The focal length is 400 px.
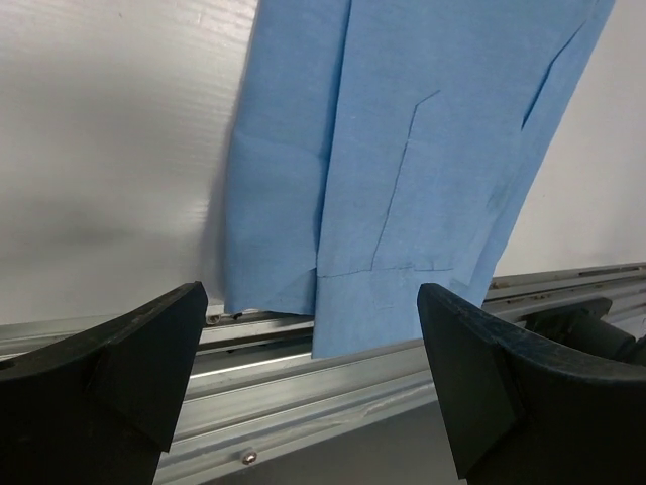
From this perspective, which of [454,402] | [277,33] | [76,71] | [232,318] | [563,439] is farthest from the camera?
[232,318]

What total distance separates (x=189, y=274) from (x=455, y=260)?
19.1 centimetres

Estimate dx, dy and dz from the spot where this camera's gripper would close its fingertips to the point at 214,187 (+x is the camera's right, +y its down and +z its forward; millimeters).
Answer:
(-46, -44, 34)

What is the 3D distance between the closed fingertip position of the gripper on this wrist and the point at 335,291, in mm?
90

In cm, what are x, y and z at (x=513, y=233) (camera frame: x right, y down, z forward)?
(16.2, -1.2, 34.0)

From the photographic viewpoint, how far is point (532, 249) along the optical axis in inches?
14.49

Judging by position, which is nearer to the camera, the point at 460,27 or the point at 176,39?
the point at 176,39

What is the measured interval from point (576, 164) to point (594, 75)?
75 mm

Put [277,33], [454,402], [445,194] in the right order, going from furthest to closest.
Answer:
1. [445,194]
2. [277,33]
3. [454,402]

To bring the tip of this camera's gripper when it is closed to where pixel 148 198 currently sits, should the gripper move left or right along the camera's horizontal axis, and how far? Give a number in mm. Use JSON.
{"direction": "left", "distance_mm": 70}

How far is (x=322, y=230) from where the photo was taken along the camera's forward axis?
220mm

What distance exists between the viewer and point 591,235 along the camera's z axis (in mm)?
427

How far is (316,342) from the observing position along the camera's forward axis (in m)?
0.241

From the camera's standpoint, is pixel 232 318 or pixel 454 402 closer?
pixel 454 402

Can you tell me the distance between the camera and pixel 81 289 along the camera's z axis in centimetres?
16.8

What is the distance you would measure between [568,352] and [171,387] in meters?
0.107

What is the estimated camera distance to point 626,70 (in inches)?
13.06

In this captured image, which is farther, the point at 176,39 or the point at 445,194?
the point at 445,194

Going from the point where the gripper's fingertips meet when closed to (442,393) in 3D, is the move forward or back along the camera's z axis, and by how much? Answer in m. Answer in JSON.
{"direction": "back", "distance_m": 0.025}

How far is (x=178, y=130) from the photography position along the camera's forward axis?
0.540 feet

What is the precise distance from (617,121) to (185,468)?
0.450 m

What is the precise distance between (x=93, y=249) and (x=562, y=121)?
33.7 cm

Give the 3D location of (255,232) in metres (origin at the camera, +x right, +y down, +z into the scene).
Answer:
(-0.035, -0.008, 0.200)

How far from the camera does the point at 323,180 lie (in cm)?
21.1

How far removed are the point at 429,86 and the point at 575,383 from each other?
0.670ft

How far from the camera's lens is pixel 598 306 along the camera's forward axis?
516mm

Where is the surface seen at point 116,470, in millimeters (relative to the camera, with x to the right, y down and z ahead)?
(-48, 51, 89)
